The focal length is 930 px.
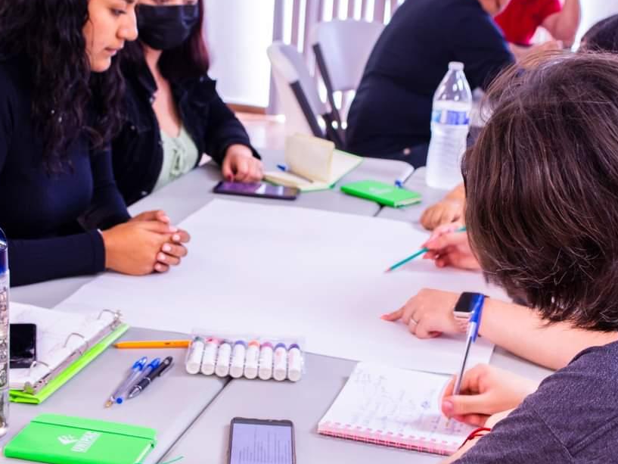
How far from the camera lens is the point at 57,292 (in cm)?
146

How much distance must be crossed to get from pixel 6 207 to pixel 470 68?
1745 millimetres

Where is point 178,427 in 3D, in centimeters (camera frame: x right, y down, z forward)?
(-15, 22, 106)

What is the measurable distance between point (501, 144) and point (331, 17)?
514cm

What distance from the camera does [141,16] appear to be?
2.20 m

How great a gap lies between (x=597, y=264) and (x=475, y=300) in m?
0.56

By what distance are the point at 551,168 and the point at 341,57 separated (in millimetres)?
3014

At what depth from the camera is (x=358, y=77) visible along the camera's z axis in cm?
379

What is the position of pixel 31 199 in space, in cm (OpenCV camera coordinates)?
(-50, -6, 169)

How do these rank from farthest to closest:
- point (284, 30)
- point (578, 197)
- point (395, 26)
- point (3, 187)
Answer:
1. point (284, 30)
2. point (395, 26)
3. point (3, 187)
4. point (578, 197)

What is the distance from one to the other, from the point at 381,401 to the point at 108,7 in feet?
3.06

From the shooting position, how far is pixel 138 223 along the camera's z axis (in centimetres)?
161

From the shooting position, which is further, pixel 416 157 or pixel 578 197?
pixel 416 157

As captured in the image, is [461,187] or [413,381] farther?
[461,187]

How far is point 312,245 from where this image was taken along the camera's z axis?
5.75 ft

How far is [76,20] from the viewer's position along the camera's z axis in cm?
164

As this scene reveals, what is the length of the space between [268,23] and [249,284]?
468 centimetres

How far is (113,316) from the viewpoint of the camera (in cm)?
129

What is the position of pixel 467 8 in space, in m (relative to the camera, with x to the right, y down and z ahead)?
(0.51, -0.72, 2.98)

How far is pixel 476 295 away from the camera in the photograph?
1.35 m

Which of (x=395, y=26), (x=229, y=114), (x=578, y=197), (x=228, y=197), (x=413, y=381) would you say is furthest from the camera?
(x=395, y=26)

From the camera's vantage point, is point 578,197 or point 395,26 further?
point 395,26

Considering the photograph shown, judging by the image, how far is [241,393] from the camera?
1150 mm
